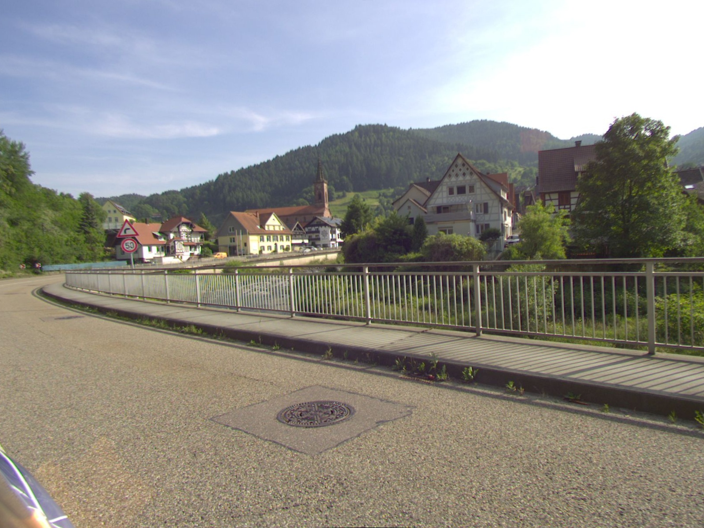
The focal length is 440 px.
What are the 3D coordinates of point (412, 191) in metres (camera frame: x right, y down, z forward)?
(10.92, -12.60, 78.38)

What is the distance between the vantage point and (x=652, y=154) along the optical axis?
3064cm

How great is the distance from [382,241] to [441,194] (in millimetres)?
10908

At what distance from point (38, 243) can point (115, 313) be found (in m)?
69.5

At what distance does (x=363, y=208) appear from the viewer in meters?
71.3

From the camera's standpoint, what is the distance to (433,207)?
58892 millimetres

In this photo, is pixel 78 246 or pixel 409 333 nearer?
pixel 409 333

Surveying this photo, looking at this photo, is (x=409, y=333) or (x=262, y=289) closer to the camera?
(x=262, y=289)

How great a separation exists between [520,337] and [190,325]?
20774mm

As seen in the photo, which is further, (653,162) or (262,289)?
(653,162)

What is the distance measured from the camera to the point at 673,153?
30988 millimetres

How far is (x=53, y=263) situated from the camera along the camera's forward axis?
2873 inches

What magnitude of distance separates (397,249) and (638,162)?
90.1 feet

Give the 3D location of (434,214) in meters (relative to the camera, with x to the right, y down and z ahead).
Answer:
(11.15, -6.55, 58.98)

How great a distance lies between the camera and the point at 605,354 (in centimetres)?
2220

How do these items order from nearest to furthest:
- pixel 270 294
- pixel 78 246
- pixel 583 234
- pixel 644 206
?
1. pixel 270 294
2. pixel 644 206
3. pixel 583 234
4. pixel 78 246

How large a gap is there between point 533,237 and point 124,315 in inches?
1317

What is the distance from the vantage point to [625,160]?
99.9 ft

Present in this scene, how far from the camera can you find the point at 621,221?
34.4 metres

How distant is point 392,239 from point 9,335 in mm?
48164

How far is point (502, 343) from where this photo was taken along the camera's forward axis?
25.9 m

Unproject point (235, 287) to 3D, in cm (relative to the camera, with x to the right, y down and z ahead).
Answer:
(-312, 63, 1196)

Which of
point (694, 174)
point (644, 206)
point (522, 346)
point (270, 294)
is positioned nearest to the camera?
point (270, 294)
